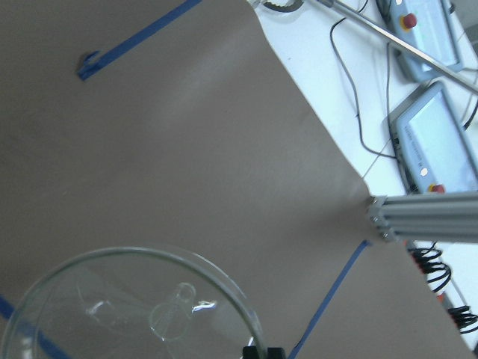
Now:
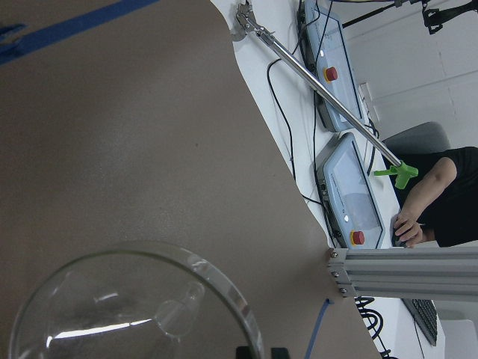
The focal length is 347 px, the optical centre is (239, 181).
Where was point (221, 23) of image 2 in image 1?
[249, 12]
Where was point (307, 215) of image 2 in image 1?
[344, 166]
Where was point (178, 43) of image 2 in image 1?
[209, 36]
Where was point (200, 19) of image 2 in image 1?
[229, 12]
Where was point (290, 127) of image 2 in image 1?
[355, 84]
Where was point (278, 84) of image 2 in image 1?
[343, 43]
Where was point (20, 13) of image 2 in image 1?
[96, 44]
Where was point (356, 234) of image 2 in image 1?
[435, 188]
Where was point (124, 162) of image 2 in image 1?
[167, 129]
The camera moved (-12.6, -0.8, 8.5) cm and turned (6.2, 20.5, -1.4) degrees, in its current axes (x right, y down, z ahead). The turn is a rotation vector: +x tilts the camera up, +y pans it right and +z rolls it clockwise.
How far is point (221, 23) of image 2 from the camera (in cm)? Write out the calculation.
Same point in image 1: (249, 12)
Lens distortion: small
With the camera's turn undone = (249, 12) rotated by (-6.2, -20.5, 1.4) degrees = (127, 48)
Shift in x = 127 - 221 = -94 px
Pixels from centre = 127 - 239 = -112 px
Depth = (focal length * move right - pixels from centre * move ahead) / shift = (347 * (-12.6) - (-112) * 8.5) / (-94) = (-4372.2 - (-952)) / (-94) = -3420.2 / (-94) = 36.4 cm
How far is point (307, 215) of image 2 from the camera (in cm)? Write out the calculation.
Same point in image 1: (344, 166)
Lens distortion: small
With the camera's turn undone = (344, 166) rotated by (-6.2, -20.5, 1.4) degrees = (217, 205)
Shift in x = 217 - 307 = -90 px
Pixels from centre = 217 - 239 = -22 px
Depth = (focal length * move right - pixels from centre * move ahead) / shift = (347 * (-12.6) - (-22) * 8.5) / (-90) = (-4372.2 - (-187)) / (-90) = -4185.2 / (-90) = 46.5 cm
